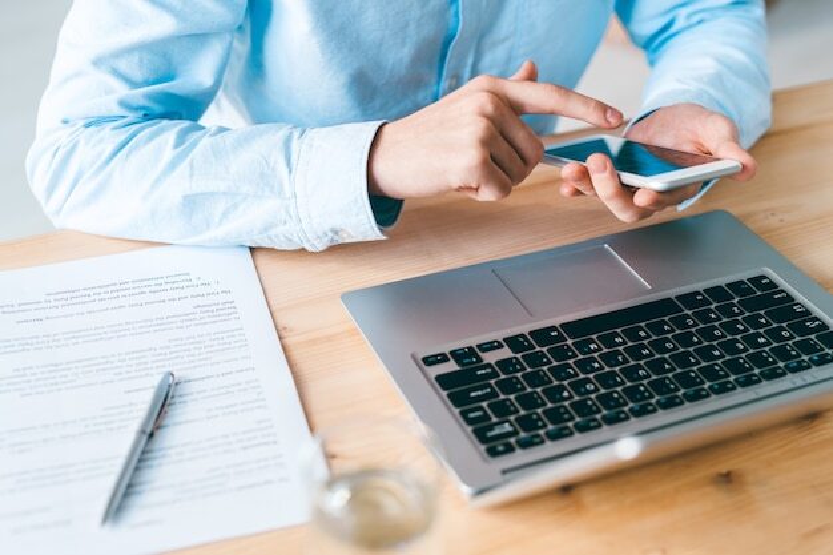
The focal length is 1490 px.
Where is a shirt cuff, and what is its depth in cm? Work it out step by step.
Position in the image: (335, 186)
Edge pixels: (334, 244), (338, 125)
Span in the image = sqrt((338 - 334)**2 + (244 - 125)**2) = 119 px
Actual span ~ 9.0 cm
Depth = focal length * actual span / span in the image = 1490 * 9.0 / 119 = 112.7 cm
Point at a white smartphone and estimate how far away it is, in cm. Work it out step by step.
Position in the image: (643, 161)
Edge pixels: (546, 148), (739, 171)
Span in the image = sqrt((739 - 546)**2 + (171 - 148)**2) = 194 px
Actual span ~ 14.5 cm
Depth = focal length * actual span / span in the image = 1490 * 14.5 / 194 = 111.4 cm
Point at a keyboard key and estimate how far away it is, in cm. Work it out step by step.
Position in the image: (620, 318)
Edge pixels: (564, 332), (679, 305)
Span in the image = sqrt((679 - 564)**2 + (332 - 305)**2) = 118 px
Actual span ~ 8.2 cm
Depth = focal length * actual span / span in the image = 1490 * 8.2 / 118 = 103.5 cm
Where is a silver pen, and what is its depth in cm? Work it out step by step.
Position in the image: (141, 441)
Edge pixels: (103, 523), (172, 373)
Span in the image = sqrt((172 - 103)**2 + (523 - 373)**2) = 165 px
Actual span ~ 10.7 cm
Depth = focal length * actual span / span in the image = 1490 * 10.7 / 165 = 96.6 cm
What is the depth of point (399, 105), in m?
1.358
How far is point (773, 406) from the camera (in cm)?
96.6
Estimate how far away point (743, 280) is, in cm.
108.6
